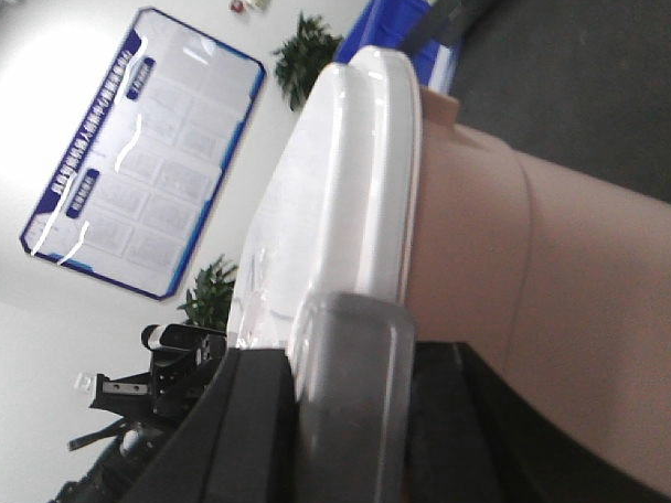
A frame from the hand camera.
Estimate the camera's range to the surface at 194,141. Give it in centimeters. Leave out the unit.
267.5
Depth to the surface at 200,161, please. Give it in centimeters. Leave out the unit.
267.3
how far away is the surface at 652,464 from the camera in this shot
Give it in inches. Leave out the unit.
6.0
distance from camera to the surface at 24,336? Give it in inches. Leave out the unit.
94.6
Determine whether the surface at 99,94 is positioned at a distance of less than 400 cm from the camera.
yep
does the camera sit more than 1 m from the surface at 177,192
yep
